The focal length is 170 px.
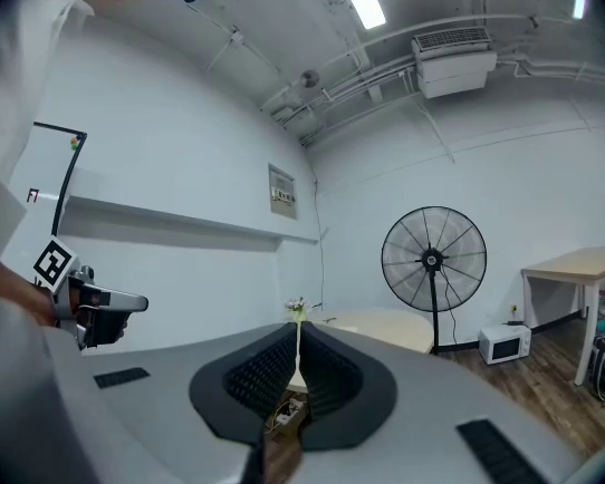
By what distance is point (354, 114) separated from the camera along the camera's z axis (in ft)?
6.693

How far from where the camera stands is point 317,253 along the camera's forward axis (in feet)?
7.331

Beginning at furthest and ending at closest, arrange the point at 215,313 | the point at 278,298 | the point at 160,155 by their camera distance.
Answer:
the point at 278,298, the point at 215,313, the point at 160,155

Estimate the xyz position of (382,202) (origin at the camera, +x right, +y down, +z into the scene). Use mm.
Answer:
(953, -475, 1884)

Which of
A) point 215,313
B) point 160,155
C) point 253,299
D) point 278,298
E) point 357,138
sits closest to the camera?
point 160,155

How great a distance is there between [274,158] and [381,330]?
1.867 meters

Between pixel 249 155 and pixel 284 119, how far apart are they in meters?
1.021

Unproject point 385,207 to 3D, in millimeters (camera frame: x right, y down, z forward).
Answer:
(980, -403, 1858)

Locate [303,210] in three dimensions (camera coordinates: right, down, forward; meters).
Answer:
(0.007, -0.392, 2.053)

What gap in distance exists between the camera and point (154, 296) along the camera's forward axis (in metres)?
0.786

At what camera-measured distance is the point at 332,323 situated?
97.9cm

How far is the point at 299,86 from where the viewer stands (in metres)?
1.560

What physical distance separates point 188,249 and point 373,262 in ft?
6.033

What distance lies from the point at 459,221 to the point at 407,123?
1.597m

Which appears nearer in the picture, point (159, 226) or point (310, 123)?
point (159, 226)

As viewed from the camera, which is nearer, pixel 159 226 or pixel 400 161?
pixel 159 226

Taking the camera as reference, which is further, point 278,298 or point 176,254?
point 278,298

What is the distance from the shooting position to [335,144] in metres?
2.287

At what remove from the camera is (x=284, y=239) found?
1734mm

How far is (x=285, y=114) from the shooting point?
1.903 meters

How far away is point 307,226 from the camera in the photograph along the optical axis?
2067 millimetres

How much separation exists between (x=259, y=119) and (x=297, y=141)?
31.63 inches

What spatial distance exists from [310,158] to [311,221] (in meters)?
1.104
